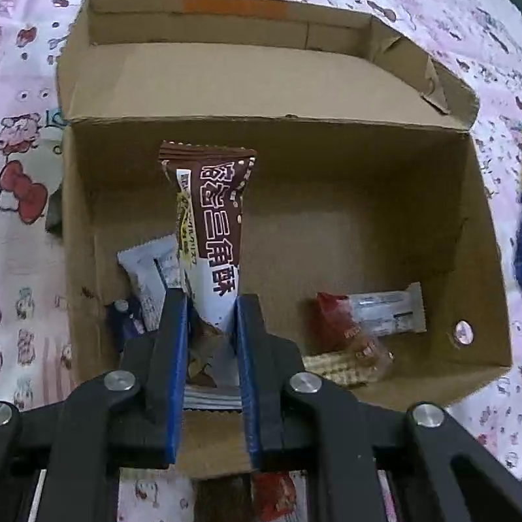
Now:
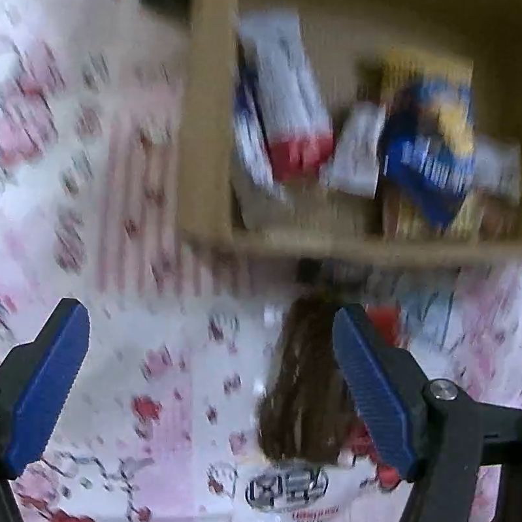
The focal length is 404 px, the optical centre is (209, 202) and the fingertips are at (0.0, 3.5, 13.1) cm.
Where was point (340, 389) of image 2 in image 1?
out of view
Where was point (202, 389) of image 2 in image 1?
out of view
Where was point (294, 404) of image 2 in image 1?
out of view
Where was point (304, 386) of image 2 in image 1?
out of view
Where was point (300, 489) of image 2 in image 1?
out of view
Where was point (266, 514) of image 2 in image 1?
out of view
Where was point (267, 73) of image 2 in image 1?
[146, 296]
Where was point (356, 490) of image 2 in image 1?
out of view
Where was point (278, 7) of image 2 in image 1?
[154, 230]
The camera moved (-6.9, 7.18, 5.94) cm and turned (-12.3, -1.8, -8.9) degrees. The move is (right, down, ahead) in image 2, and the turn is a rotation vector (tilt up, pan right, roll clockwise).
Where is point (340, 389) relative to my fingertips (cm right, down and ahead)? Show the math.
Match in image 1: out of view, so can't triangulate
Estimated depth ≈ 18.3 cm
Right of the camera ≈ 6.7 cm
Down from the camera ≈ 9.6 cm
From the fingertips = (right, down, depth) - fingertips = (6.7, 9.6, 18.3) - (0.0, 3.5, 13.1) = (6.7, 6.1, 5.2) cm
Between the fingers? no
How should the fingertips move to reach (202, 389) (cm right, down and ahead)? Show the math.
Match in image 1: out of view, so can't triangulate
Estimated depth ≈ 18.7 cm
Right of the camera ≈ -0.4 cm
Down from the camera ≈ 9.4 cm
From the fingertips = (right, down, depth) - fingertips = (-0.4, 9.4, 18.7) - (0.0, 3.5, 13.1) = (-0.4, 5.9, 5.6) cm
Between the fingers? no
